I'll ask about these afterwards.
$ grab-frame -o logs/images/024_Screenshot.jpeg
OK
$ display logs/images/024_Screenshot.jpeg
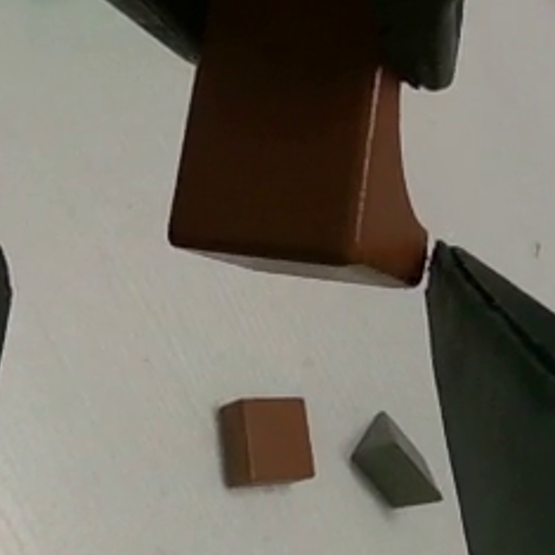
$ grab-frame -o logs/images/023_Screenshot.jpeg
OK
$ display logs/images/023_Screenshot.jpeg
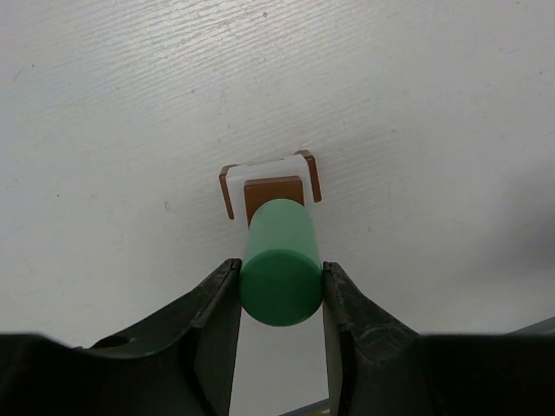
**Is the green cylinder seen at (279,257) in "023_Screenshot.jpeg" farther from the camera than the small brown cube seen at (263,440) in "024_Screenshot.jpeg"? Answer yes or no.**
no

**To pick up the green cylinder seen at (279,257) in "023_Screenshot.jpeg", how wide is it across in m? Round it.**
~0.03 m

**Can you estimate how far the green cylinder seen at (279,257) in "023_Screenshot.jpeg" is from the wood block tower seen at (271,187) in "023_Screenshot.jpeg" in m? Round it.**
~0.07 m

